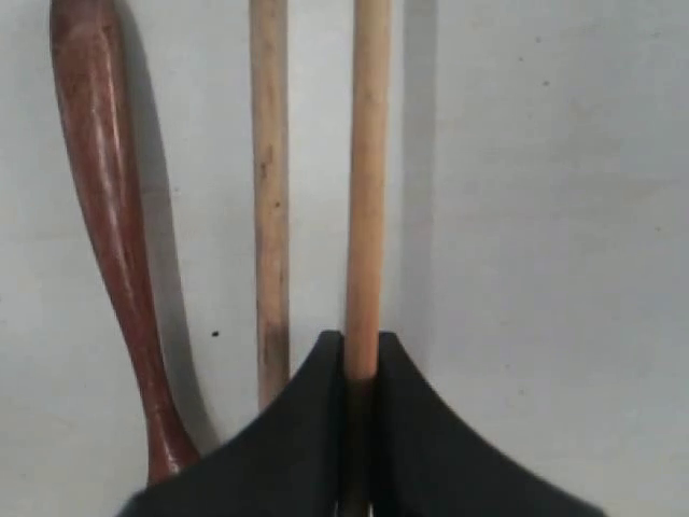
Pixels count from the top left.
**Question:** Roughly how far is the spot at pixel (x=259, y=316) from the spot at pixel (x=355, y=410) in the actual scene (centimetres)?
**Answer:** Around 4.6 centimetres.

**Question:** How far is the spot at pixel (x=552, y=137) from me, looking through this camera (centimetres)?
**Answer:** About 11.3 centimetres.

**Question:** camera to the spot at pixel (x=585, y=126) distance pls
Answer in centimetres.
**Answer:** Close to 11.2 centimetres.

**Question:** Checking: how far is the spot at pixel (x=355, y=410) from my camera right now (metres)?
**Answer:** It's about 0.100 metres away.

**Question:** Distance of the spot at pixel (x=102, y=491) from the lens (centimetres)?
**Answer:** It's roughly 16.4 centimetres from the lens.

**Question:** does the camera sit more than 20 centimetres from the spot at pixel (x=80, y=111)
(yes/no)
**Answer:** no

